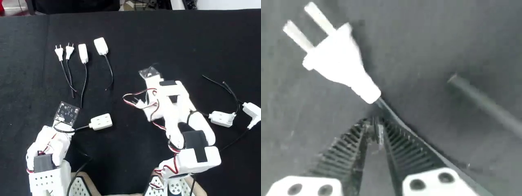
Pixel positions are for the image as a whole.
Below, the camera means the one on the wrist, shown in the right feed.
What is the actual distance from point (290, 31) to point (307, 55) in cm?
1.3

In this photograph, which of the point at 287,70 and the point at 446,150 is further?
the point at 446,150

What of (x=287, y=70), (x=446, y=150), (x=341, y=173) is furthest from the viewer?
(x=446, y=150)

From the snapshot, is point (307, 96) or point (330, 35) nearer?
point (330, 35)

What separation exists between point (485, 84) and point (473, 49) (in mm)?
22

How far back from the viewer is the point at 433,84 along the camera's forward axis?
0.336ft

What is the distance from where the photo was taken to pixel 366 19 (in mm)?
86

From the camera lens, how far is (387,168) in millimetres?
140

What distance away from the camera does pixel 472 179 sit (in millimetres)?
143

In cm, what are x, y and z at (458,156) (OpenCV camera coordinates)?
(4.8, 4.3, 13.1)

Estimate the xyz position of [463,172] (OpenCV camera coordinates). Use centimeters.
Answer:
(5.6, 5.8, 13.9)

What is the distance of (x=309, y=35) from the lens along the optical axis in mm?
92

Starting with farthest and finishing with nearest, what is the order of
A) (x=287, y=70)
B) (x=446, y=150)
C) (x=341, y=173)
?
1. (x=446, y=150)
2. (x=287, y=70)
3. (x=341, y=173)

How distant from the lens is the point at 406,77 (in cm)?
10.1

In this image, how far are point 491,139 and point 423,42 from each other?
80 millimetres

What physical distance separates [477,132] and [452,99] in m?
0.031

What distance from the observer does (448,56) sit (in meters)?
0.094

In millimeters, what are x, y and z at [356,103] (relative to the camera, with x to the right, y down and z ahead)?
(-20, 5, 111)

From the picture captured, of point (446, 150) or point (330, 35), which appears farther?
point (446, 150)

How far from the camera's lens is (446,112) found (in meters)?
0.112

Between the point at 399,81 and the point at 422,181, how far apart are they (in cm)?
5.1

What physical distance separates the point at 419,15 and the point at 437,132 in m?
0.072

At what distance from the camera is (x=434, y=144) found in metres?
0.126
